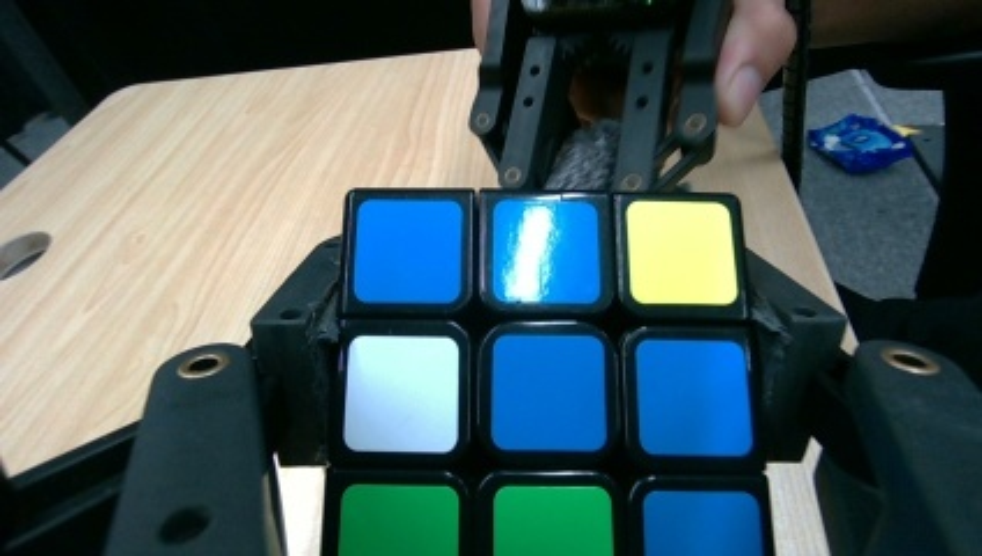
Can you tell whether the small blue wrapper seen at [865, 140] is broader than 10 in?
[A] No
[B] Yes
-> A
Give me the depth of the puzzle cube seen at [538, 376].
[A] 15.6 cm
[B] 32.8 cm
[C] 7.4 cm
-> C
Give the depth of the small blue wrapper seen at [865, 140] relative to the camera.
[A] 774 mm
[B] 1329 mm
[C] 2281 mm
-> B
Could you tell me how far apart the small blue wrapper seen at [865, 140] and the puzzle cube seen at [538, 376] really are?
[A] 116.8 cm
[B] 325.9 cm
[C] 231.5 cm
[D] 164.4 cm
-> D
